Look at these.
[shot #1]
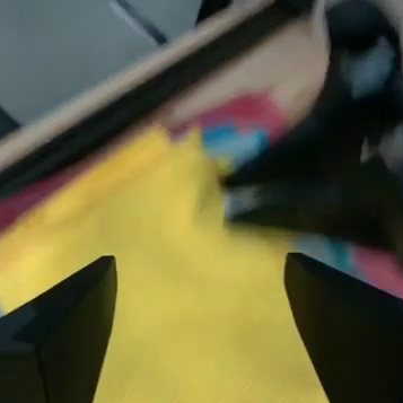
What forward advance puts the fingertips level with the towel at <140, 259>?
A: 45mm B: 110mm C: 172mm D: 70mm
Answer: D: 70mm
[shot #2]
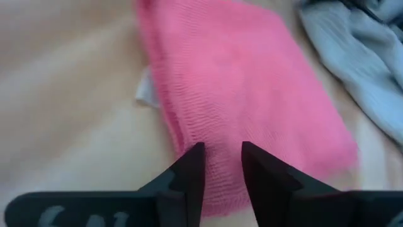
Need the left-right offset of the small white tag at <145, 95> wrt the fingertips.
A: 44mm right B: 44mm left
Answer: B: 44mm left
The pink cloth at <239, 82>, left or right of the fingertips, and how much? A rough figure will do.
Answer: 16mm right
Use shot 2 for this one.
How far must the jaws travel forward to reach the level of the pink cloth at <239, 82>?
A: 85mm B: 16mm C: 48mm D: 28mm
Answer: C: 48mm
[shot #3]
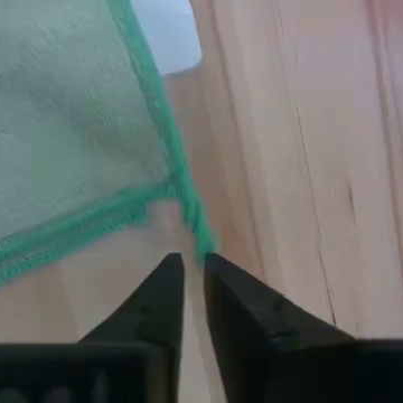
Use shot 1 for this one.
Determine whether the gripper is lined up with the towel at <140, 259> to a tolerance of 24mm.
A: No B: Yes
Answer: A: No
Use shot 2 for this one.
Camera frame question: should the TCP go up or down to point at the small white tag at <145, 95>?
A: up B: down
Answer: A: up
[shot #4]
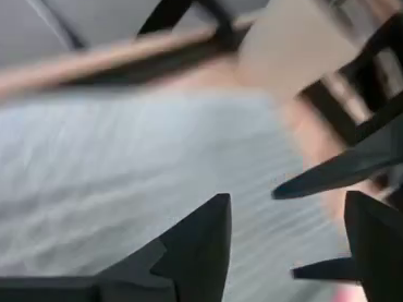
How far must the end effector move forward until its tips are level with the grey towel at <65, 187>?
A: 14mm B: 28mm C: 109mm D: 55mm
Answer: C: 109mm
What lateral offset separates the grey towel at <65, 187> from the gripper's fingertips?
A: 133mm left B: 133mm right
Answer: A: 133mm left
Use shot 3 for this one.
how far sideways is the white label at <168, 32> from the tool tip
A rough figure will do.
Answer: 7mm left
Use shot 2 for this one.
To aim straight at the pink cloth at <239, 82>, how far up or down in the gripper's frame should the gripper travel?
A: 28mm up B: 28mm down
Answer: A: 28mm up
